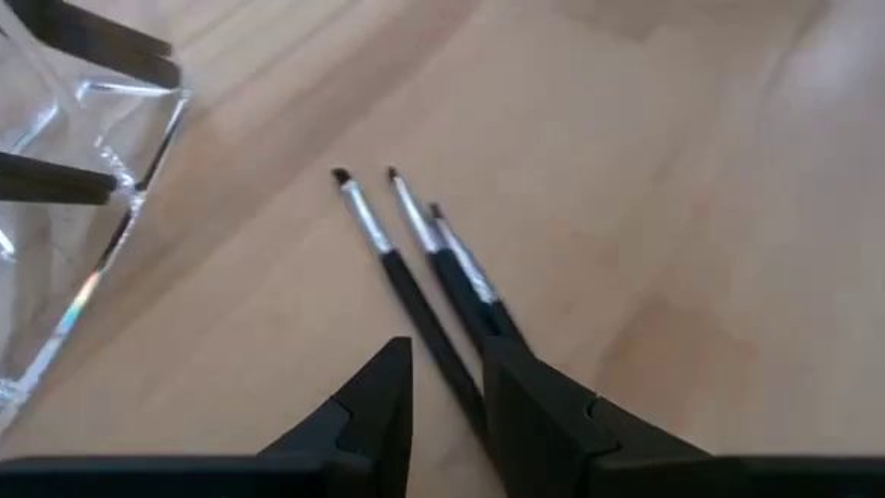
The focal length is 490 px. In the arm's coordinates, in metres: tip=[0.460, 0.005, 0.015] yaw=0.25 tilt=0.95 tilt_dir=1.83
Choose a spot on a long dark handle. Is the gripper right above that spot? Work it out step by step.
Long dark handle: pixel (450, 362)
Going straight down, the gripper lands at: (445, 393)
Error right in the image ≈ 0.002 m
Error up in the image ≈ 0.008 m
Image right, in the arm's axes = (cos(yaw), sin(yaw)) = (cos(0.25), sin(0.25)) = (0.969, 0.247)
Image up, in the arm's axes = (-sin(yaw), cos(yaw)) = (-0.247, 0.969)
Move = error right × image right + error up × image up = 0.002 × (0.969, 0.247) + 0.008 × (-0.247, 0.969) = (0.000, 0.008) m
Goal = tip + move = (0.460, 0.005) + (0.000, 0.008) = (0.460, 0.013) m
Length of the move = √(0.000² + 0.008²) = 0.008 m
Lined up (within 0.02 m)? 0.008 < 0.02, so yes
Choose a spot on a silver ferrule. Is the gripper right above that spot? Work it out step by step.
Silver ferrule: pixel (362, 212)
Going straight down, the gripper lands at: (445, 393)
Error right in the image ≈ -0.023 m
Error up in the image ≈ 0.058 m
Image right, in the arm's axes = (cos(yaw), sin(yaw)) = (cos(0.25), sin(0.25)) = (0.969, 0.247)
Image up, in the arm's axes = (-sin(yaw), cos(yaw)) = (-0.247, 0.969)
Move = error right × image right + error up × image up = -0.023 × (0.969, 0.247) + 0.058 × (-0.247, 0.969) = (-0.037, 0.051) m
Goal = tip + move = (0.460, 0.005) + (-0.037, 0.051) = (0.423, 0.056) m
Length of the move = √((-0.037)² + 0.051²) = 0.063 m
Lined up (within 0.02 m)? 0.063 ≥ 0.02, so no
